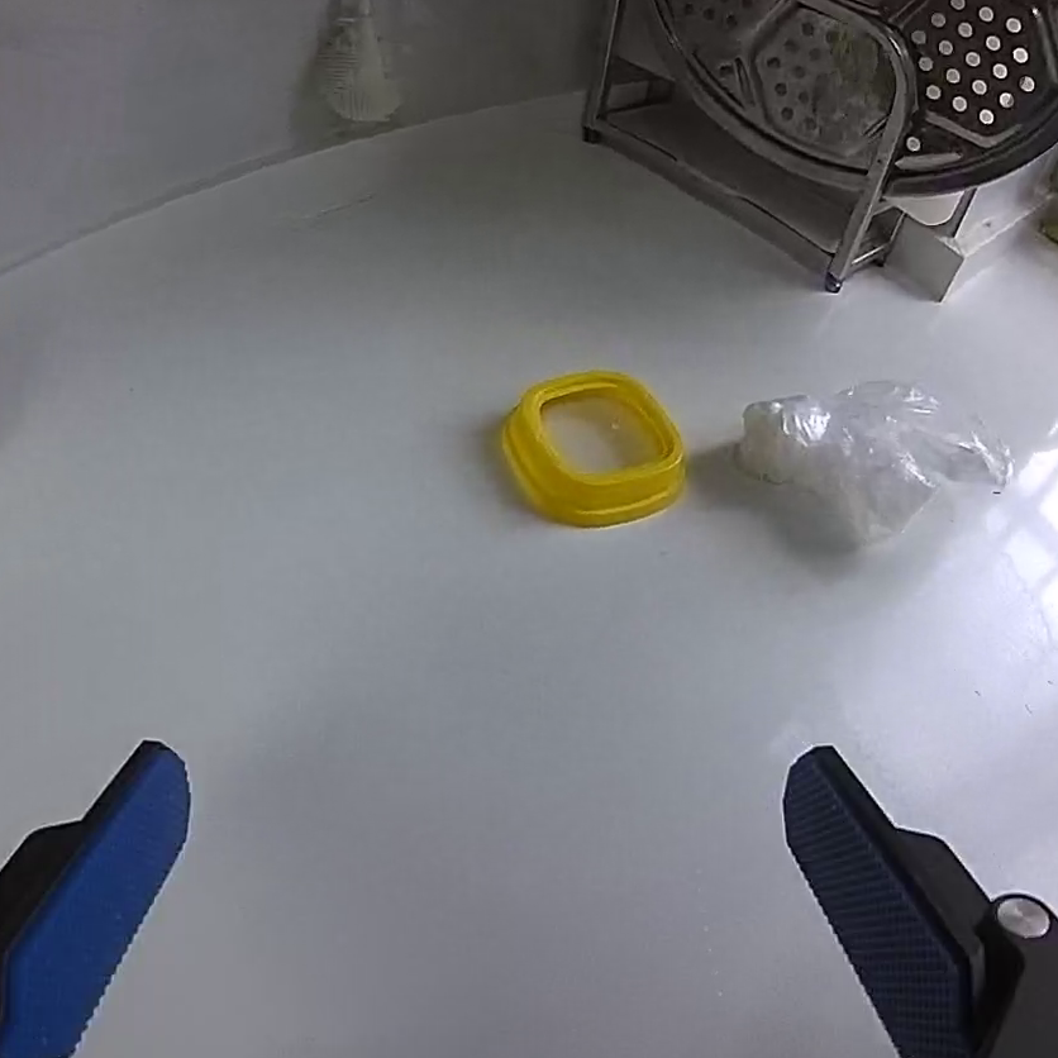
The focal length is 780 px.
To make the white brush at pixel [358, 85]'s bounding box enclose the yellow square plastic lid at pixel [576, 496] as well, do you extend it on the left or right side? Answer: right
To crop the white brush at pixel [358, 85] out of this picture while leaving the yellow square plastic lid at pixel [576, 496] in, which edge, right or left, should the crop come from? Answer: left
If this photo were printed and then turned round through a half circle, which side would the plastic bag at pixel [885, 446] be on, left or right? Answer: left
